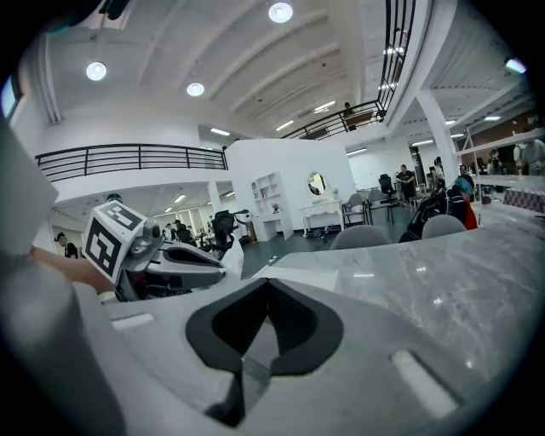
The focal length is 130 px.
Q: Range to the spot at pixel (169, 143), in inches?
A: 132
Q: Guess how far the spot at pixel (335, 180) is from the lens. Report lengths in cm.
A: 294
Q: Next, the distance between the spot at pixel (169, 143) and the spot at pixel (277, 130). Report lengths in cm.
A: 663
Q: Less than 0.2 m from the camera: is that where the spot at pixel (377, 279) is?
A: nope
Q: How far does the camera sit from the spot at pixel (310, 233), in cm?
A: 306
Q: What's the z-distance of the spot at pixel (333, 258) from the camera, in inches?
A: 20
